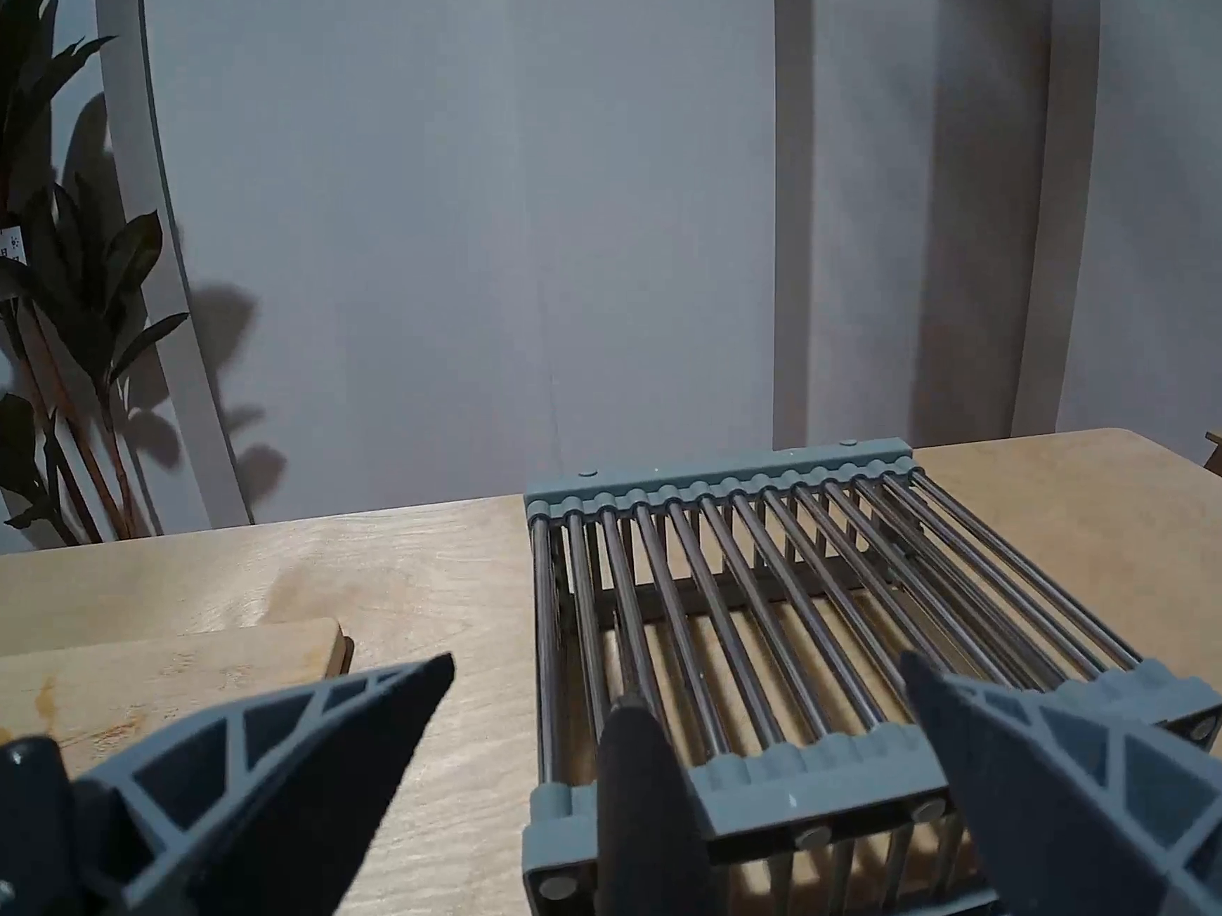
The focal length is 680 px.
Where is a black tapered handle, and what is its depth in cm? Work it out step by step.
Location: (655, 874)
Endpoints: (597, 866), (712, 863)
Size in pixels = √((712 − 597)² + (866 − 863)²) = 115 px
True size ≈ 2.0 cm
Depth = focal length × true size / size in pixels = 680 × 2.0 / 115 = 11.8 cm
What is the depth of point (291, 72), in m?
1.28
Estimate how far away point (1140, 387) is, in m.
1.76
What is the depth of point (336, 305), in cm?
148.9
